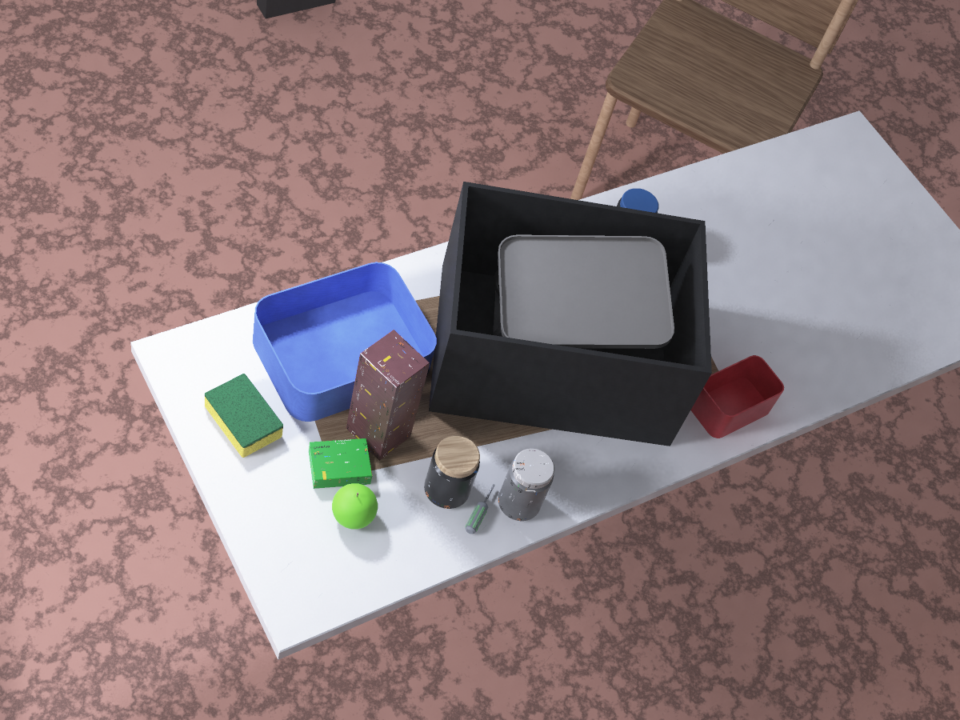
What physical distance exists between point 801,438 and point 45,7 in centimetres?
227.6

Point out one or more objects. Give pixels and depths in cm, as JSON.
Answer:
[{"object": "jar", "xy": [452, 472], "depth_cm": 205.2}, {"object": "bin", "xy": [737, 396], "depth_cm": 235.5}]

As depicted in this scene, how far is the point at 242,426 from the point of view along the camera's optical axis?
2118mm

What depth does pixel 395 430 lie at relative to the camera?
6.962ft

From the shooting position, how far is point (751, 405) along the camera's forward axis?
2350mm

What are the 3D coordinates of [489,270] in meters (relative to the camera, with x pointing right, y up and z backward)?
(0.016, 0.153, -2.396)

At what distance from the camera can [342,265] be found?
3.42 metres

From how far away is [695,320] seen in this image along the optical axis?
7.231 ft

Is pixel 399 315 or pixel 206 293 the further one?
pixel 206 293

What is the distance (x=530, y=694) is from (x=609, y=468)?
0.84m

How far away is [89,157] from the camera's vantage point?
3474 millimetres

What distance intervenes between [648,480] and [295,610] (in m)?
0.61

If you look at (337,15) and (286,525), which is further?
(337,15)

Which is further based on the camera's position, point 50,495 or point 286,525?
point 50,495

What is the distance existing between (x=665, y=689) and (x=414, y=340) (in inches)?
43.21

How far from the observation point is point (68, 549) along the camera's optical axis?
113.80 inches

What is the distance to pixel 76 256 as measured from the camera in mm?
3301

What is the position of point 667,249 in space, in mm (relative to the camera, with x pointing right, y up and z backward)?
(312, 185, -2321)
